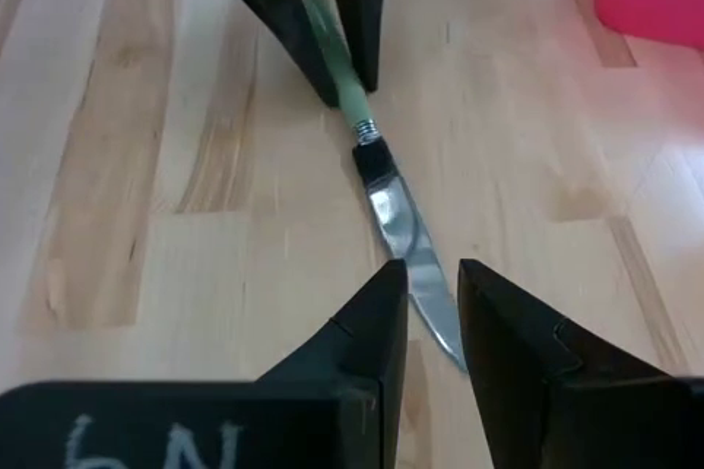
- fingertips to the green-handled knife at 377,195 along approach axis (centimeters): 11
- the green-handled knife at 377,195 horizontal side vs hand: left
